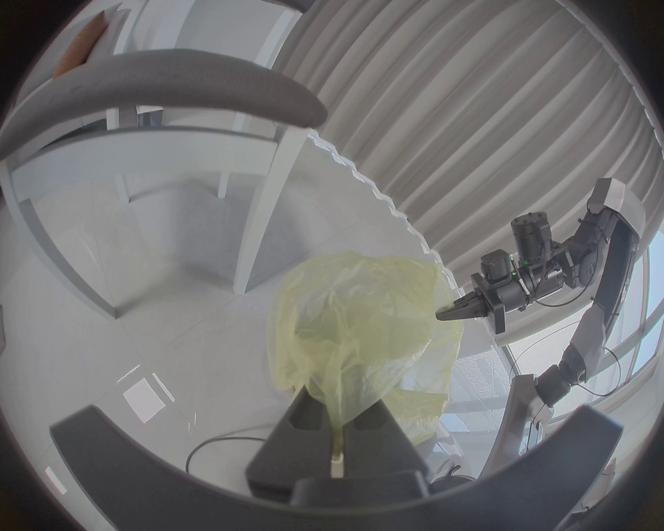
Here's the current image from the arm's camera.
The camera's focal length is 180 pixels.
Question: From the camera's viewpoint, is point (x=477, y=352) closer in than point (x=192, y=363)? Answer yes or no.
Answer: No

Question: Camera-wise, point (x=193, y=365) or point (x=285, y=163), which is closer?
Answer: point (x=285, y=163)

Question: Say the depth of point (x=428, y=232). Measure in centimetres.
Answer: 123.2

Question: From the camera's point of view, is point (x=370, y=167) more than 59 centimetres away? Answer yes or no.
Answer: Yes

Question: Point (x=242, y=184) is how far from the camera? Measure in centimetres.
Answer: 63.8

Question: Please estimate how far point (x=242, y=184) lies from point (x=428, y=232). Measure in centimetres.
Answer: 123.8

